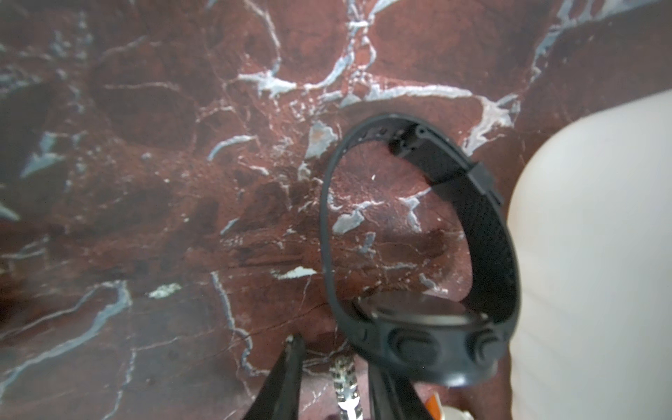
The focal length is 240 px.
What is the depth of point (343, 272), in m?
0.096
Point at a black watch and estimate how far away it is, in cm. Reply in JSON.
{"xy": [437, 340], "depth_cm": 6.0}
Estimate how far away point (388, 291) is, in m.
0.090
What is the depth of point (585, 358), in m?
0.067
